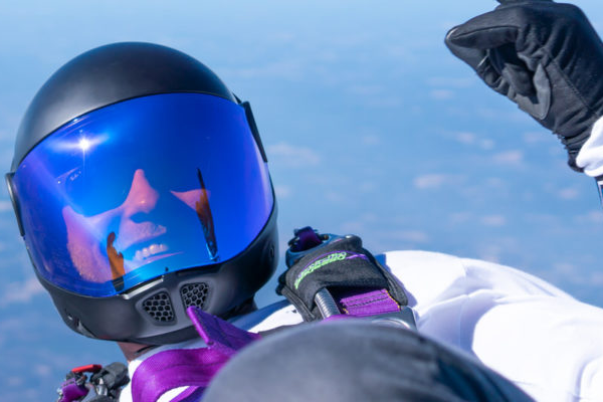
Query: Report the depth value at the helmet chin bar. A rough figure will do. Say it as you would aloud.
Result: Nine hundred thirty-one millimetres.
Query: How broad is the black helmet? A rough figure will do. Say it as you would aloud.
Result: Two hundred forty-one millimetres.
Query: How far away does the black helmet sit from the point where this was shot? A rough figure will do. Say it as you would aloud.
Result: Nine hundred thirty-six millimetres.
